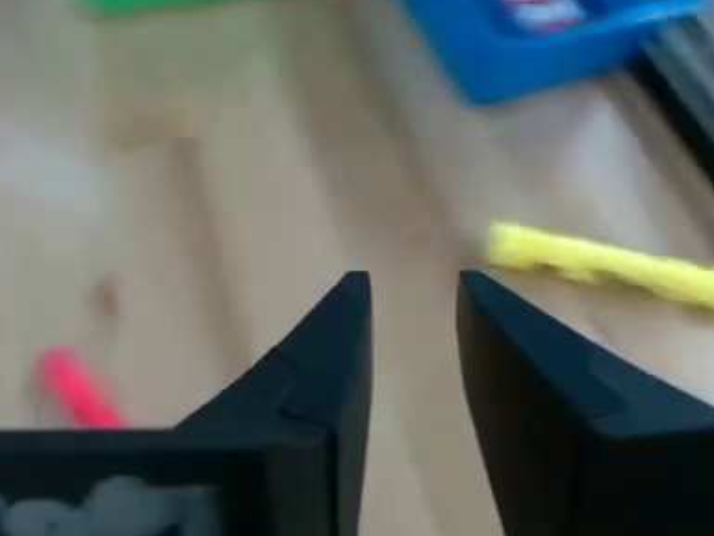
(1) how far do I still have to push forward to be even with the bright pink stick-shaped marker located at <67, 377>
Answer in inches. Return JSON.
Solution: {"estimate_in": 3.2}
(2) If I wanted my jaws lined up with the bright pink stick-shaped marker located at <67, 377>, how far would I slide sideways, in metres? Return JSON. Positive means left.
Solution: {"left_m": 0.118}
